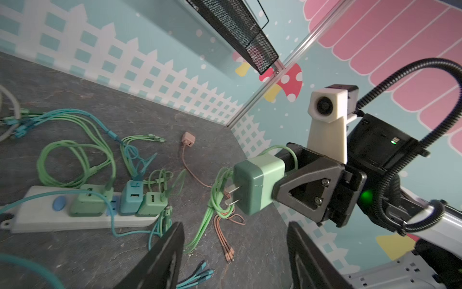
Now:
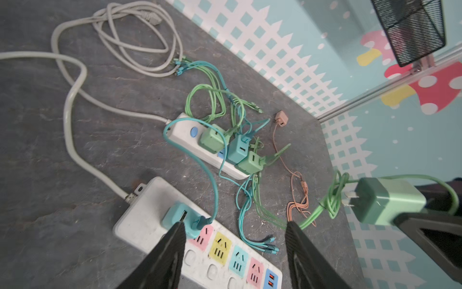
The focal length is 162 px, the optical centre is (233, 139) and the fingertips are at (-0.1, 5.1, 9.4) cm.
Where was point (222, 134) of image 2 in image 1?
[98, 192]
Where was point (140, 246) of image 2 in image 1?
out of view
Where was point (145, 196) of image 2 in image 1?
out of view
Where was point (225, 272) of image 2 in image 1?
out of view
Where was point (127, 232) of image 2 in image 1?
out of view
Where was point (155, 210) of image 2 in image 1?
out of view
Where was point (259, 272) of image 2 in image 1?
out of view
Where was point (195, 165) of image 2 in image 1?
[76, 242]
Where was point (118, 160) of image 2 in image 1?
out of view
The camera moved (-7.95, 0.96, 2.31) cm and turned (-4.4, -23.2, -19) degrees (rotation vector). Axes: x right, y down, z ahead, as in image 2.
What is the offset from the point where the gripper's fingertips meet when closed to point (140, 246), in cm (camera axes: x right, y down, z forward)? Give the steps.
In image 1: out of view, so can't triangulate
Depth ≈ 19.4 cm
Right of the camera ≈ -11.2 cm
Down from the camera ≈ 12.0 cm
Offset = (right, down, depth) - fingertips = (-11.2, 12.0, 19.4) - (-0.1, 5.1, 9.4) = (-11.1, 6.9, 10.0) cm
Between the fingers? no
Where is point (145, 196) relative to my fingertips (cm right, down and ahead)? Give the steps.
In image 1: out of view, so can't triangulate
Depth ≈ 21.5 cm
Right of the camera ≈ -11.7 cm
Down from the camera ≈ 7.2 cm
Offset = (right, down, depth) - fingertips = (-11.7, 7.2, 21.5) - (-0.1, 5.1, 9.4) = (-11.6, 2.1, 12.1) cm
Between the fingers? no
